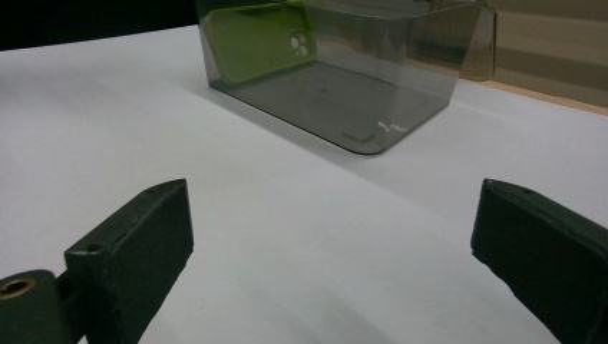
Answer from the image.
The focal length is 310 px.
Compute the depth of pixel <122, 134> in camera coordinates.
0.261 m.

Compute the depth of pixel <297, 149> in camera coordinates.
0.247 m.

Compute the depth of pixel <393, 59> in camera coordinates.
0.200 m.

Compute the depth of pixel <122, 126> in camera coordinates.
0.272 m.

